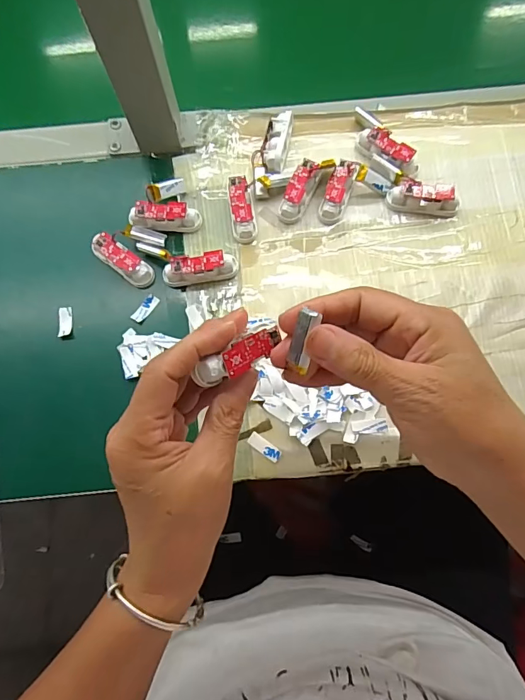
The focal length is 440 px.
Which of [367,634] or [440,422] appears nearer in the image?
[440,422]

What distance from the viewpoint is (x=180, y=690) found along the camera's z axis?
0.350m

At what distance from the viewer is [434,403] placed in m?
0.202

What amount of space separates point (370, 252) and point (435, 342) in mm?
184

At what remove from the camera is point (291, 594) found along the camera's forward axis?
1.295ft

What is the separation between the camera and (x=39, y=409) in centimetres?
35.2

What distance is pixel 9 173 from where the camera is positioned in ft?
1.334

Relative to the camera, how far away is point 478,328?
1.181 ft

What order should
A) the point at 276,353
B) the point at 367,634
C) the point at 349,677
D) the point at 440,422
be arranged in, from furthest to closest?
the point at 367,634
the point at 349,677
the point at 276,353
the point at 440,422

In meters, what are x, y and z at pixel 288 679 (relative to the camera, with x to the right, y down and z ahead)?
(0.019, 0.241, 0.321)

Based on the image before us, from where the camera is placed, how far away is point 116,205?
40.0cm

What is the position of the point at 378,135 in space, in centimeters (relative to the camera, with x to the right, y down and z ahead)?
(10.2, -19.0, 38.8)

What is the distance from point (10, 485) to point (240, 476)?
0.175 m

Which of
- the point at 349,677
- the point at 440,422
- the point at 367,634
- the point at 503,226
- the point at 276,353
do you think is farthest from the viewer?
the point at 503,226

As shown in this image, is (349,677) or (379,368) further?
(349,677)

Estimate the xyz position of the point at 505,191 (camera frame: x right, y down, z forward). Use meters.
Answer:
(0.218, -0.143, 0.394)

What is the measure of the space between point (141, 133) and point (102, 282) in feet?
0.459

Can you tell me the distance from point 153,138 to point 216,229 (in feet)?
0.335

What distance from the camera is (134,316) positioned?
367mm

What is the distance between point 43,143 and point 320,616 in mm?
494

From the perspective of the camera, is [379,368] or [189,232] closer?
[379,368]

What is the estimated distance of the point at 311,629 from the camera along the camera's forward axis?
355 millimetres

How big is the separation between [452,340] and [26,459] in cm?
31.4
